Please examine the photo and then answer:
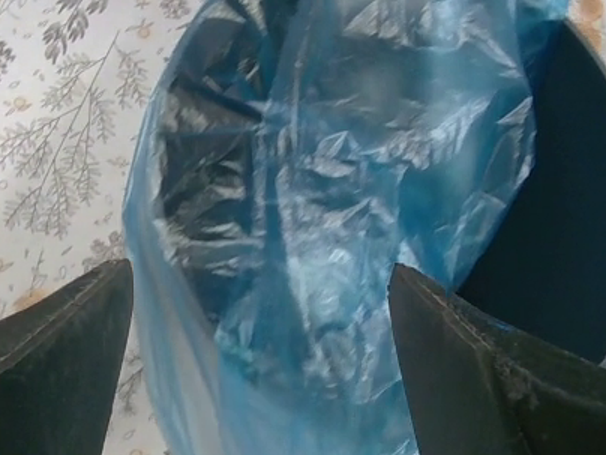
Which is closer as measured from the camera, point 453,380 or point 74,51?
point 453,380

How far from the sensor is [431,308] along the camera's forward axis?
0.12 meters

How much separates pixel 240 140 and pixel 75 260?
268mm

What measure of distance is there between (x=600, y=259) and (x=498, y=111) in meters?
0.09

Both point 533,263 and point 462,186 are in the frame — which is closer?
point 462,186

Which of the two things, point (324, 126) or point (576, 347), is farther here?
point (576, 347)

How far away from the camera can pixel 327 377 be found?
0.16m

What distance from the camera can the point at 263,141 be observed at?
173mm

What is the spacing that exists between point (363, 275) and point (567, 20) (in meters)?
0.15

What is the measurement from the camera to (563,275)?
261mm

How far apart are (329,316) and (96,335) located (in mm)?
66

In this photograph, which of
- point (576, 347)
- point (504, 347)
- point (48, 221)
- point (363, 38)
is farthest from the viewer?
point (48, 221)

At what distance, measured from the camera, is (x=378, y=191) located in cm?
17.3

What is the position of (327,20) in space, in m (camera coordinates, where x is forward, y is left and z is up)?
(0.197, -0.008, 0.070)

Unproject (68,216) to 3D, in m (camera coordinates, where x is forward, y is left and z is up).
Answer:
(0.404, 0.165, 0.007)

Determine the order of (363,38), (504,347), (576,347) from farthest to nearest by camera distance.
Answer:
(576,347), (363,38), (504,347)

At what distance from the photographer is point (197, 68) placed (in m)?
0.19

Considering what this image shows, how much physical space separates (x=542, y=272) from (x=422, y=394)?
16.9cm

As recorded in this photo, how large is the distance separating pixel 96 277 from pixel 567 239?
211 mm

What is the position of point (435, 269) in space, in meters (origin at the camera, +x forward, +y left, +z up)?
(0.181, -0.040, -0.013)

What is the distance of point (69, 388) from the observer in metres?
0.10

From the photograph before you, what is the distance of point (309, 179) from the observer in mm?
169

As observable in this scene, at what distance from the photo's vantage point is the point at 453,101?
20.0cm
